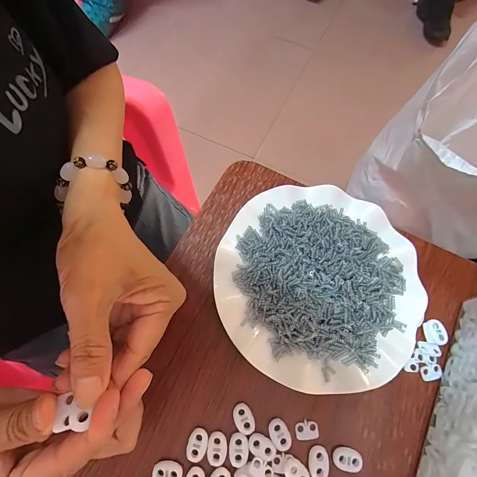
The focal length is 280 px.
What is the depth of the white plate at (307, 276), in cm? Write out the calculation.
Edges: (213, 294), (427, 295)
True size ≈ 20.3 cm
Size in the image = sqrt((427 - 213)^2 + (295 - 294)^2) = 214 px
Distance from the camera = focal length * true size / size in the image = 280 * 20.3 / 214 = 26.6 cm
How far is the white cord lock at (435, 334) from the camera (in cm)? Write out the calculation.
Edges: (435, 319), (435, 344)
True size ≈ 2.3 cm
Size in the image = 344 - 319 = 25 px
Distance from the camera = focal length * true size / size in the image = 280 * 2.3 / 25 = 25.8 cm
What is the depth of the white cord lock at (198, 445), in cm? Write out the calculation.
Edges: (201, 428), (192, 463)
True size ≈ 2.9 cm
Size in the image = sqrt((201 - 192)^2 + (463 - 428)^2) = 36 px
Distance from the camera = focal length * true size / size in the image = 280 * 2.9 / 36 = 22.6 cm
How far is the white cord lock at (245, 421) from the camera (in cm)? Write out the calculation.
Edges: (237, 403), (250, 434)
True size ≈ 2.8 cm
Size in the image = sqrt((250 - 237)^2 + (434 - 403)^2) = 34 px
Distance from the camera = focal length * true size / size in the image = 280 * 2.8 / 34 = 23.1 cm
